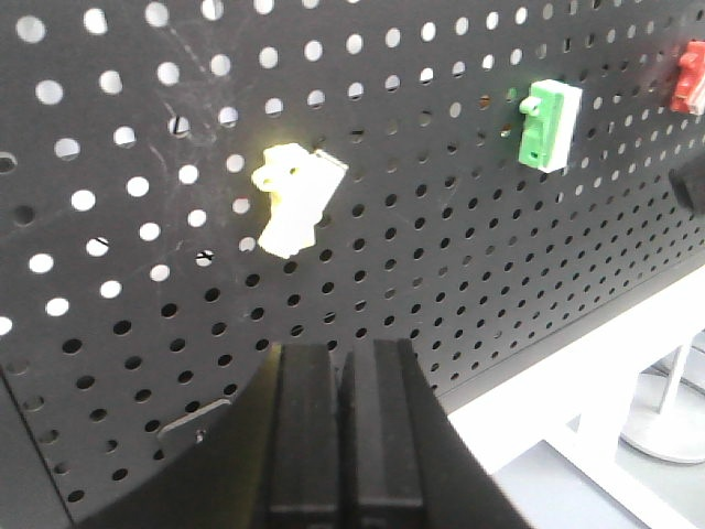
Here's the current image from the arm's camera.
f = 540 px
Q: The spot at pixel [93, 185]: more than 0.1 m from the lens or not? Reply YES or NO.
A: YES.
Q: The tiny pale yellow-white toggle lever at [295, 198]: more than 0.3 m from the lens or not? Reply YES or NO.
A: NO.
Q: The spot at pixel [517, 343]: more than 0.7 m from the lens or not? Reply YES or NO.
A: NO.
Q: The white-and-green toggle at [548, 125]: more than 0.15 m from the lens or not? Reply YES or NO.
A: YES.
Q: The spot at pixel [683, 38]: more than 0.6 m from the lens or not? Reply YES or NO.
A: NO.
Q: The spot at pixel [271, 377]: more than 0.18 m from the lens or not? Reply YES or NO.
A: NO.
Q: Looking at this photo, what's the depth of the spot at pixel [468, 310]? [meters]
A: 0.290 m.
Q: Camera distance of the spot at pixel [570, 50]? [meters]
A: 0.250 m.
